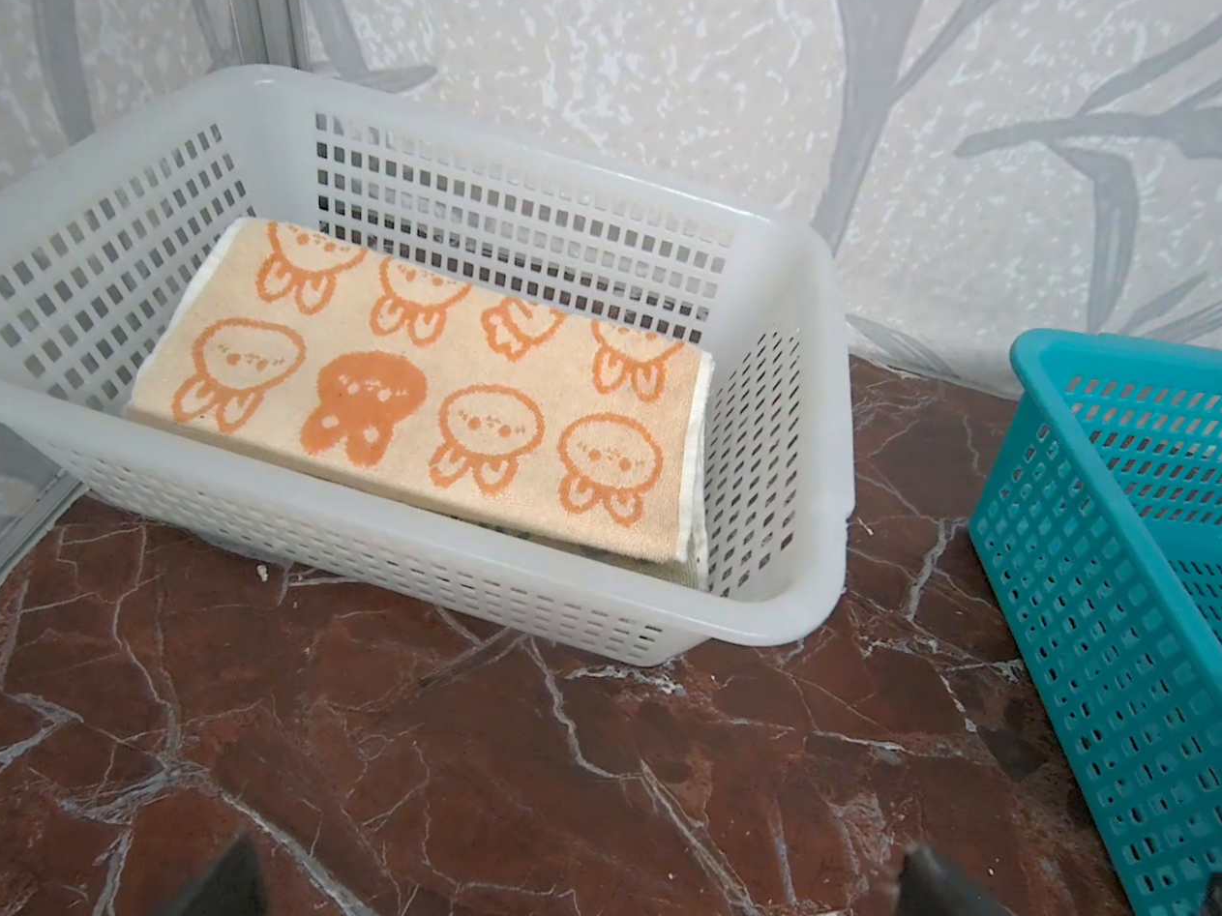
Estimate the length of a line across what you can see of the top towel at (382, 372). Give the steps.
Real size: about 25.7 cm
Edge pixels: (177, 310), (699, 469)
Apparent size = sqrt((699 - 177)^2 + (469 - 310)^2) = 546 px
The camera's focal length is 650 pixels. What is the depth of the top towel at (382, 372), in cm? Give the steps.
Distance from the camera = focal length * real size / apparent size = 650 * 25.7 / 546 = 30.6 cm
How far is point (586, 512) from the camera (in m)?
0.282
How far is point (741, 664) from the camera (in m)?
0.315
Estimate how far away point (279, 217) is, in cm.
39.9
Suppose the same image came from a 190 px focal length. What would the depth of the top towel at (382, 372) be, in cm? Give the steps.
Distance from the camera = focal length * real size / apparent size = 190 * 25.7 / 546 = 8.9 cm
